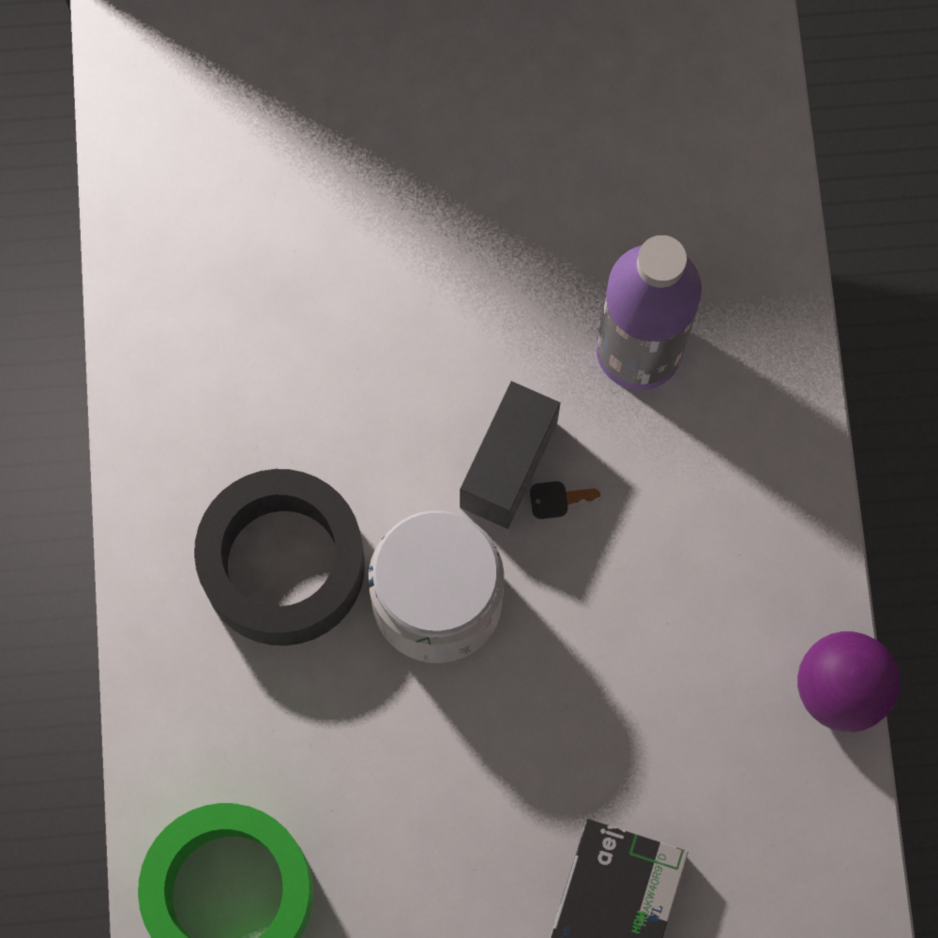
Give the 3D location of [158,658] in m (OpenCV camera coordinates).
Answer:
(-0.210, 0.128, 1.585)

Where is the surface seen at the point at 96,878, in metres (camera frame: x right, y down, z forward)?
(-0.368, 0.404, 2.316)

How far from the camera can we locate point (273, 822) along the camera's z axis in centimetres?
151.0

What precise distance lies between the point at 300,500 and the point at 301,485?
0.01 metres

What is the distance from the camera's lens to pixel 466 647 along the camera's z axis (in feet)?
5.08

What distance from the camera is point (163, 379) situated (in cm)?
163.5

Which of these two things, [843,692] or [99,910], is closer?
[843,692]

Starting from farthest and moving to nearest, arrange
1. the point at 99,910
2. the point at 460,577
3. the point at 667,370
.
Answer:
the point at 99,910
the point at 667,370
the point at 460,577

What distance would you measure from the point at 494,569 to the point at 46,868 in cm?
97.9

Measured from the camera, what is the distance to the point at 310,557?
63.12 inches

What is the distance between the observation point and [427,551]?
1.51m

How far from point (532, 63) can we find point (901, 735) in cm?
94.9

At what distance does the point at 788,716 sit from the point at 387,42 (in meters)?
0.56

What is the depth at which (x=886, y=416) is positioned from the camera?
8.002 ft

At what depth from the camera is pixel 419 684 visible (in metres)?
1.58

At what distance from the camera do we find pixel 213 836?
153.8cm

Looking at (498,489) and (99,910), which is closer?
(498,489)
